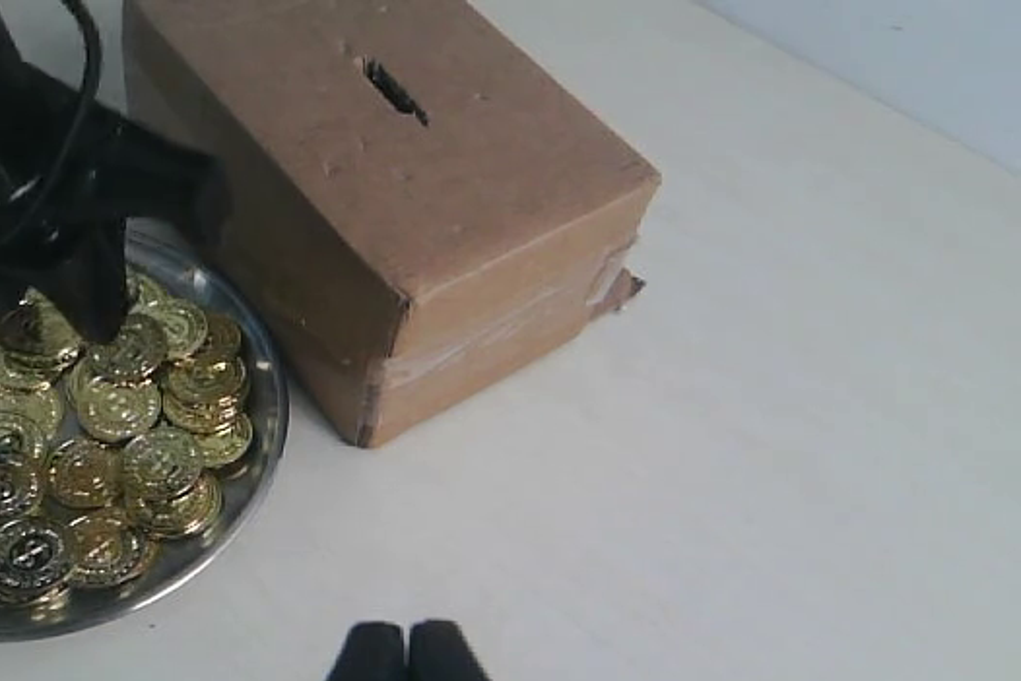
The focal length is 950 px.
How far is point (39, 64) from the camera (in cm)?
51.7
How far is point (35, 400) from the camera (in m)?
0.392
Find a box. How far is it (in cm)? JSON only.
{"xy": [420, 216], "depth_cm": 34.9}
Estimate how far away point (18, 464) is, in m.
0.376
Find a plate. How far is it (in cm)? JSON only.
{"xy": [241, 476], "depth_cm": 38.7}
